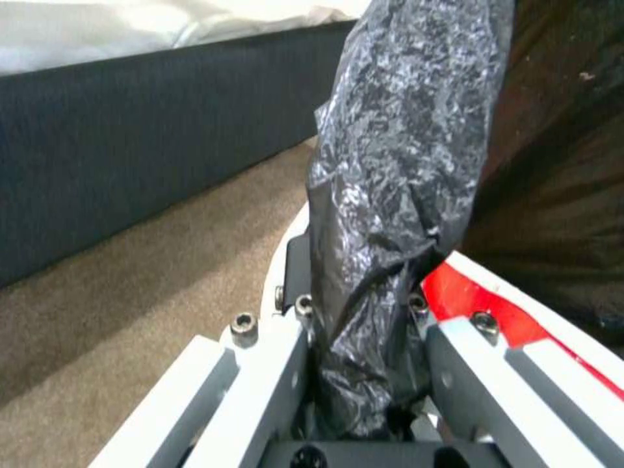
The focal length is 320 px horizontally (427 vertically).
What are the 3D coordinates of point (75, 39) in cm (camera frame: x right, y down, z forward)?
(-17.4, -10.6, 23.3)

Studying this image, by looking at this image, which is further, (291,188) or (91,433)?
(291,188)

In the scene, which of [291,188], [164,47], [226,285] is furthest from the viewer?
[291,188]

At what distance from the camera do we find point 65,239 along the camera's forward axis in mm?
293

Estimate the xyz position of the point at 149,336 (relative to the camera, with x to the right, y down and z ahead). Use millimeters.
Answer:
(-239, 113, 467)

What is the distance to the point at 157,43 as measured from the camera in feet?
0.920

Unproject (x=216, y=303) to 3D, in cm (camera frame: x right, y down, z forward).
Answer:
(-15.8, 8.7, 52.8)

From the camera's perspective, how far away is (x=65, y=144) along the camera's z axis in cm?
25.6

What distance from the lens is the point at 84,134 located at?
26.2 cm

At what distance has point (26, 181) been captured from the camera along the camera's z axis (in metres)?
0.248

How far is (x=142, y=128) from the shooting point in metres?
0.295

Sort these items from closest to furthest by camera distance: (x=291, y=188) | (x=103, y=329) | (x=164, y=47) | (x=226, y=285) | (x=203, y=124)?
(x=164, y=47)
(x=203, y=124)
(x=103, y=329)
(x=226, y=285)
(x=291, y=188)

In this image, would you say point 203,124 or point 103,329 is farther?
point 103,329

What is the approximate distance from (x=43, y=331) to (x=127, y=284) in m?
0.107

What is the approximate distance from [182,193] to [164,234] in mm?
219

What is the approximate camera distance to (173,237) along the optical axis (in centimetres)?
56.0

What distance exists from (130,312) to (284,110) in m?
0.318

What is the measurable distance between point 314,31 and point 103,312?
416 millimetres

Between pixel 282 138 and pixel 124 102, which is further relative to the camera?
pixel 282 138

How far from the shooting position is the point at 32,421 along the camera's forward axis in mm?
376

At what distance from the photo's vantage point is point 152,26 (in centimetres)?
26.5

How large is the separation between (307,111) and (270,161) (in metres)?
0.288
